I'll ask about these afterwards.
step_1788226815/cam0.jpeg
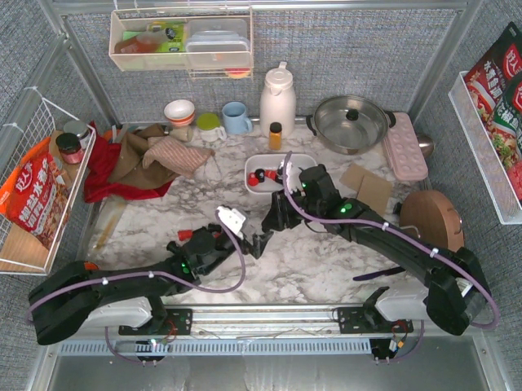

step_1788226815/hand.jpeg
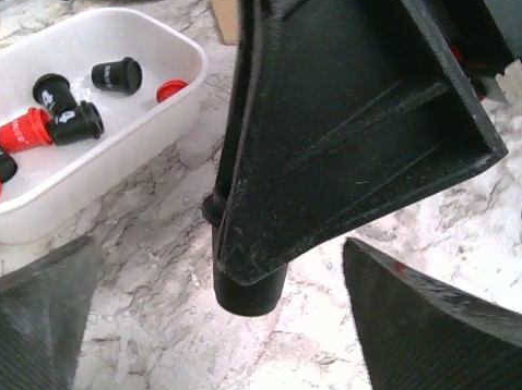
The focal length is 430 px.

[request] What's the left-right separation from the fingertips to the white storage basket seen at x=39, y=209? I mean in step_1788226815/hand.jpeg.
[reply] 12.3 cm to the left
